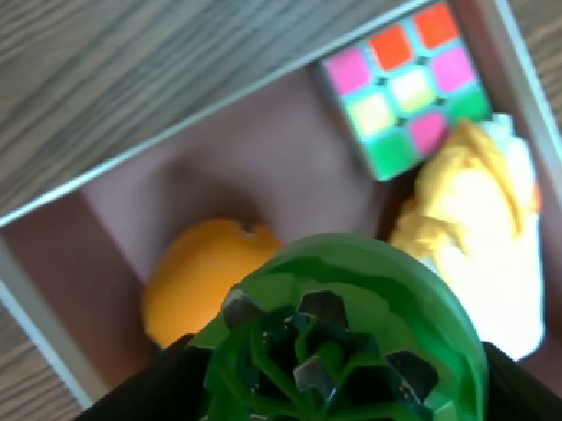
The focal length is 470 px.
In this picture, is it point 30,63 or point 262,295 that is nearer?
point 262,295

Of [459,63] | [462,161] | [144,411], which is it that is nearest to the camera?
[144,411]

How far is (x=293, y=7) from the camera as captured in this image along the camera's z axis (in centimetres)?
22.8

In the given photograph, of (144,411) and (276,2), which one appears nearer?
(144,411)

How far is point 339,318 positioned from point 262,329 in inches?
0.53

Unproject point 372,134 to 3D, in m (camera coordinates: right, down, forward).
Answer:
(0.038, -0.031, 0.187)

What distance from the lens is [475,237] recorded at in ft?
0.55

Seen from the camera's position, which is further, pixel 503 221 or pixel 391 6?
pixel 391 6

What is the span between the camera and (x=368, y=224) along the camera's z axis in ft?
0.83

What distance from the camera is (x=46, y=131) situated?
0.792 ft

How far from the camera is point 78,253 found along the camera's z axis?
21.3 centimetres

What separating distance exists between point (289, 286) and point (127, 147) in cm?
18.4

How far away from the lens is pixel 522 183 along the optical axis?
0.16 meters

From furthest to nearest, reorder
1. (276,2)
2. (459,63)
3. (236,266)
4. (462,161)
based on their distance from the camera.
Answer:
(276,2) → (236,266) → (459,63) → (462,161)

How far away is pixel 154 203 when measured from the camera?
9.82 inches

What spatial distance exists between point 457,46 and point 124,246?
188mm

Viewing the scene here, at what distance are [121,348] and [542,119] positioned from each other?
0.19 metres

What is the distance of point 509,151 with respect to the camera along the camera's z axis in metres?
0.16

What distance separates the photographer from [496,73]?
0.17 metres

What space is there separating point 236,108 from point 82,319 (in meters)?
0.12

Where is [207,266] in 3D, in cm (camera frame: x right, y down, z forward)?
(-3.0, 2.3, 20.0)

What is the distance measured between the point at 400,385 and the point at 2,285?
0.454 feet

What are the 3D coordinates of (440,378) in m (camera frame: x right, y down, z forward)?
(0.025, 0.026, 0.072)
